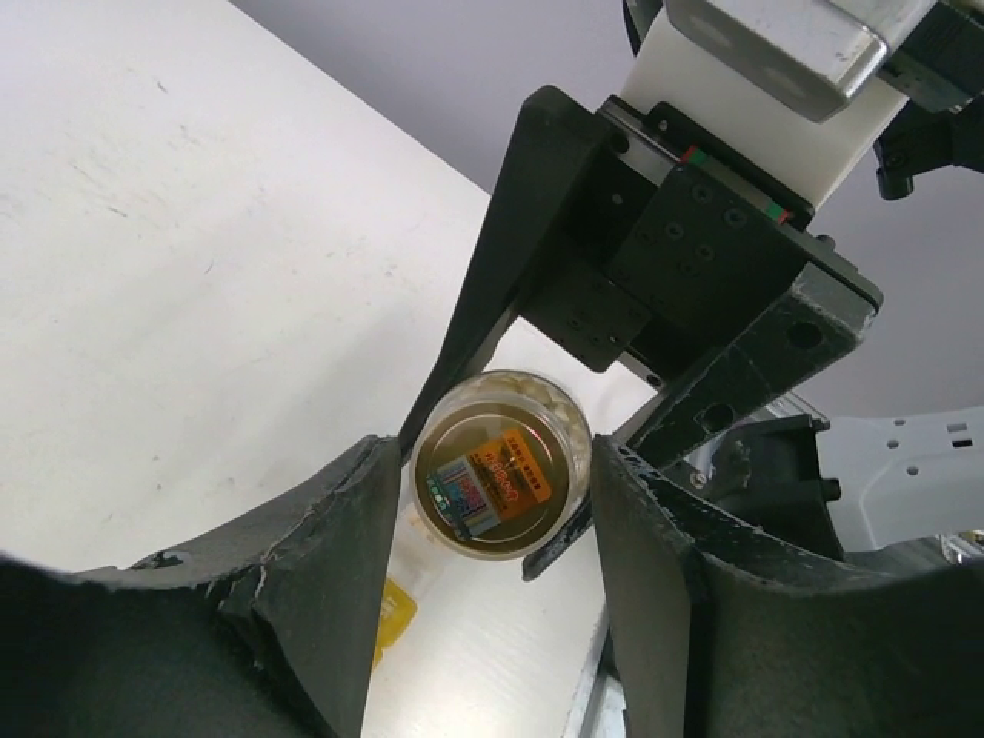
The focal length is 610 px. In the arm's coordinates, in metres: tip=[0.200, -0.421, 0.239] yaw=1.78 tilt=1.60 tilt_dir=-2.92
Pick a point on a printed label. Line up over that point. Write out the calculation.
Printed label: at (489, 485)
Spot straight below the gripper: (493, 448)
Offset right in the picture ≈ 0.000 m
Offset up in the picture ≈ -0.011 m
Picture right, in the arm's axes = (cos(yaw), sin(yaw)) = (cos(1.78), sin(1.78)) = (-0.208, 0.978)
Picture up, in the arm's axes = (-sin(yaw), cos(yaw)) = (-0.978, -0.208)
Move = offset right · picture right + offset up · picture up = 0.000 · (-0.208, 0.978) + (-0.011) · (-0.978, -0.208) = (0.011, 0.002) m
Goal = tip + move = (0.200, -0.421) + (0.011, 0.002) = (0.211, -0.419) m
Distance to move = √(0.011² + 0.002²) = 0.011 m
Lined up already (within 0.02 m)? 0.011 < 0.02, so yes
